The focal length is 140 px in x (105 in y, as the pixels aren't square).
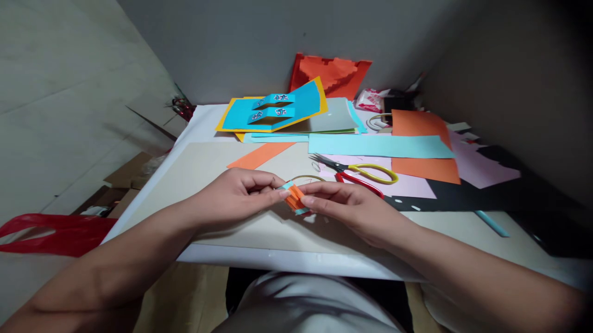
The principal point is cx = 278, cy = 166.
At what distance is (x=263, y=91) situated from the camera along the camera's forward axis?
489 mm

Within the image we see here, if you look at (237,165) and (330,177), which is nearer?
(330,177)

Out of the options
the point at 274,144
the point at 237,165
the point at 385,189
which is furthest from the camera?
the point at 274,144

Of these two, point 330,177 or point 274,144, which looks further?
point 274,144

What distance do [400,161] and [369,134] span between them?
0.369 feet

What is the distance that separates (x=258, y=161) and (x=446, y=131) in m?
0.43

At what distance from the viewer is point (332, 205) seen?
15.4 cm

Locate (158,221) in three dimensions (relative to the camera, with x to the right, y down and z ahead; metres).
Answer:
(-0.124, 0.075, 0.149)

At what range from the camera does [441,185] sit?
25.2 cm

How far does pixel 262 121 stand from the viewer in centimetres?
38.7

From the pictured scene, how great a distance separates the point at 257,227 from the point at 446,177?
1.157 feet

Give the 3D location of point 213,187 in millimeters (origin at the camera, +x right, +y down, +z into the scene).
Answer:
(-69, 30, 152)

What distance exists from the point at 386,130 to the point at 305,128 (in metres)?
0.20

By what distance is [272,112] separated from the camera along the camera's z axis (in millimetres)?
365

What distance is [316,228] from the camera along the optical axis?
21.9 centimetres

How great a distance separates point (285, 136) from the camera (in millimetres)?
361

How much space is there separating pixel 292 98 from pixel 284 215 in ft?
1.31

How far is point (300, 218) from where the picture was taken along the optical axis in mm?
231

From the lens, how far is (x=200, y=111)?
20.34 inches

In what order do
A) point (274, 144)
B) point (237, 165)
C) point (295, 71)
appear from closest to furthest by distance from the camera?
point (237, 165) < point (274, 144) < point (295, 71)

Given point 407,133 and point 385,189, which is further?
point 407,133

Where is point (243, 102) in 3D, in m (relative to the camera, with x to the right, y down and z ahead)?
(-0.112, -0.274, 0.461)

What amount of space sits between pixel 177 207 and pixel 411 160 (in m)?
0.41
